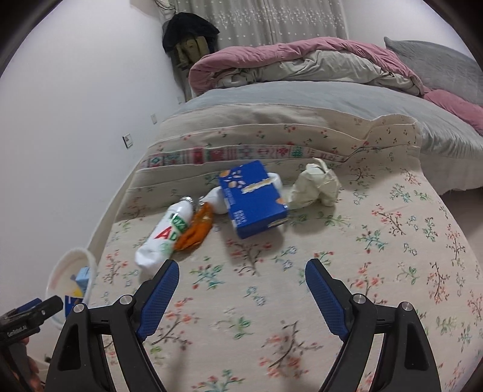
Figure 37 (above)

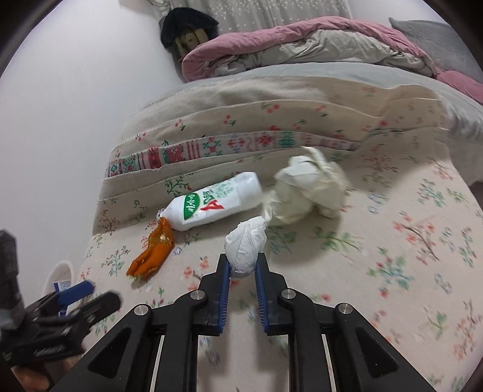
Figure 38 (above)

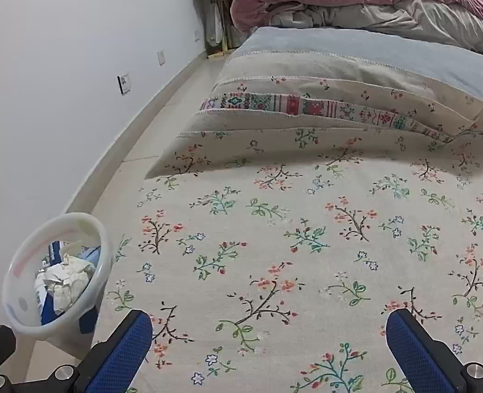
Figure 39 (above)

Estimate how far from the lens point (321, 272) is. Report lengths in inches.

8.8 inches.

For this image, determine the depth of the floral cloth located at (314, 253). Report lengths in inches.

9.5 inches.

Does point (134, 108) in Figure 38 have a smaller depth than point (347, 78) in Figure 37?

No.

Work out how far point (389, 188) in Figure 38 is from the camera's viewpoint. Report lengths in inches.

6.2 inches.

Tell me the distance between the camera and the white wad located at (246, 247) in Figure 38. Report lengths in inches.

4.6 inches.

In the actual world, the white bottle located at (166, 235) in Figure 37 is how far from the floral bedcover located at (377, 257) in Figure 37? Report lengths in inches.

9.9 inches.

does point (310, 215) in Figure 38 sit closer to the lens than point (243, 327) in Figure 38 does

No.

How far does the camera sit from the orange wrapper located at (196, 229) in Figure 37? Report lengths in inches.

9.0 inches.

